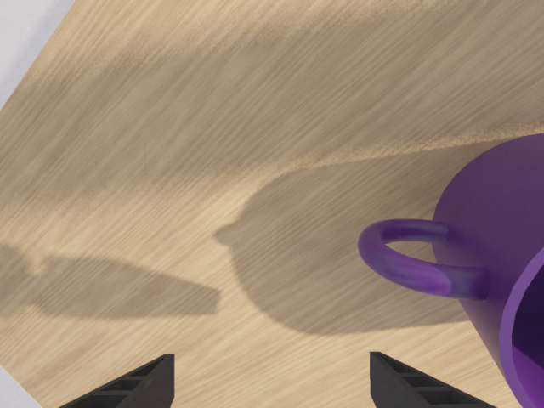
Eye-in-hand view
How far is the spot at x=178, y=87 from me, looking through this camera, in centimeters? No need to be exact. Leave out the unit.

17

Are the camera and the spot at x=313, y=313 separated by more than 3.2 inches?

yes

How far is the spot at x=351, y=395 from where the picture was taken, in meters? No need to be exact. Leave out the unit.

0.20

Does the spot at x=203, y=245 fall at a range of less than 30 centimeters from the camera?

yes

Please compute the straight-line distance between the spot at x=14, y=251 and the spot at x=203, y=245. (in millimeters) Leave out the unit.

136

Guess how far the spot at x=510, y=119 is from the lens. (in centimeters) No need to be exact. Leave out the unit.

14

